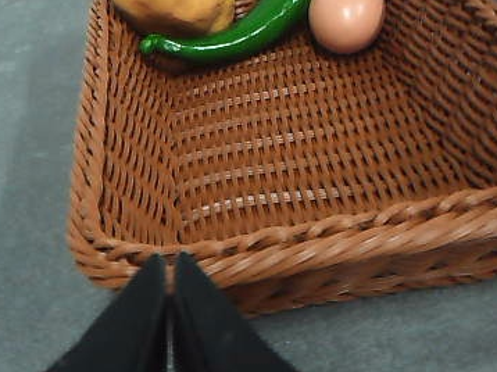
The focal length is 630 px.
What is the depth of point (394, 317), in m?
0.240
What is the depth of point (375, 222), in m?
0.195
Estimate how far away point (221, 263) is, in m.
0.195
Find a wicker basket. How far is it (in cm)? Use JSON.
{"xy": [318, 175], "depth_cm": 29.7}
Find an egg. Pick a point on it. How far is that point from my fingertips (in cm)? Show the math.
Where the fingertips would meet: pixel (175, 271), depth ≈ 12.3 cm
Egg: pixel (346, 11), depth ≈ 35.5 cm
Ahead = object depth − fingertip depth = 35.5 − 12.3 = 23.2 cm
Right of the fingertips ≈ 9.8 cm
Down from the fingertips ≈ -9.1 cm
Straight-line distance = √(ahead² + right² + down²) = √(23.2² + 9.8² + (-9.1)²) = 26.8 cm
